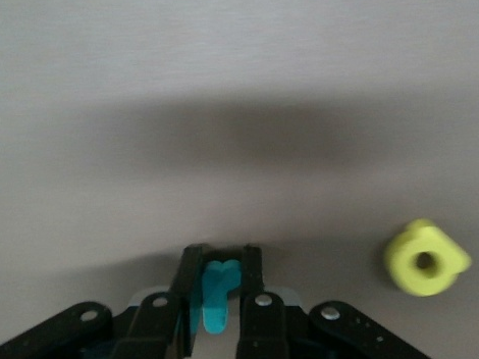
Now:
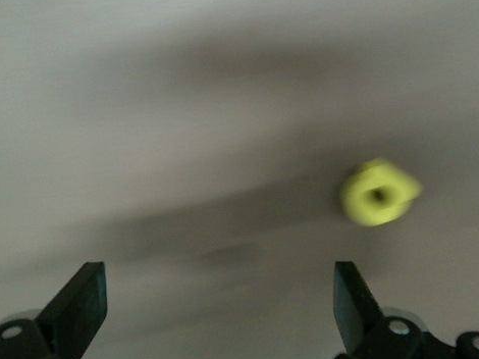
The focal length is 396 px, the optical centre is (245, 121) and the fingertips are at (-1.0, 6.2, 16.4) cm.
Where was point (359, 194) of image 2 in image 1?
[405, 256]
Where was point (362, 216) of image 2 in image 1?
[409, 283]
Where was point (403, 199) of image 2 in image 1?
[451, 270]
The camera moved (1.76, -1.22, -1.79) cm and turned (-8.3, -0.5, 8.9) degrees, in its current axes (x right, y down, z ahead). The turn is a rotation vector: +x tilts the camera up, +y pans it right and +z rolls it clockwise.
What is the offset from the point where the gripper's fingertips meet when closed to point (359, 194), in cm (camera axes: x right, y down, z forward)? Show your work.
In image 1: (405, 256)
Lens distortion: small
With the camera's turn undone = (405, 256) rotated by (8.3, 0.5, -8.9) degrees = (418, 170)
Shift in x = 418 - 359 = 59 px
Pixels from centre = 418 - 245 = 173 px
Depth = (focal length * move right - pixels from centre * move ahead) / shift = (396 * 1.76 - 173 * (-1.79)) / 59 = (696.96 - (-309.67)) / 59 = 1006.63 / 59 = 17.1 cm
Right of the camera = (x - centre x) * depth / focal length = (359 - 245) * 17.1 / 396 = 4.9 cm
Down from the camera = (y - centre y) * depth / focal length = (194 - 121) * 17.1 / 396 = 3.2 cm
From the fingertips = (right, down, depth) - fingertips = (4.9, 3.2, 17.1) - (-1.0, 6.2, 16.4) = (5.9, -3.0, 0.7) cm
Between the fingers? no
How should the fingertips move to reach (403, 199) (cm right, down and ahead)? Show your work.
In image 1: (451, 270)
Lens distortion: small
With the camera's turn undone = (451, 270) rotated by (8.3, 0.5, -8.9) degrees = (463, 176)
Shift in x = 463 - 403 = 60 px
Pixels from centre = 463 - 245 = 218 px
Depth = (focal length * move right - pixels from centre * move ahead) / shift = (396 * 1.76 - 218 * (-1.79)) / 60 = (696.96 - (-390.22)) / 60 = 1087.18 / 60 = 18.1 cm
Right of the camera = (x - centre x) * depth / focal length = (403 - 245) * 18.1 / 396 = 7.2 cm
Down from the camera = (y - centre y) * depth / focal length = (199 - 121) * 18.1 / 396 = 3.6 cm
From the fingertips = (right, down, depth) - fingertips = (7.2, 3.6, 18.1) - (-1.0, 6.2, 16.4) = (8.2, -2.6, 1.7) cm
Between the fingers? no
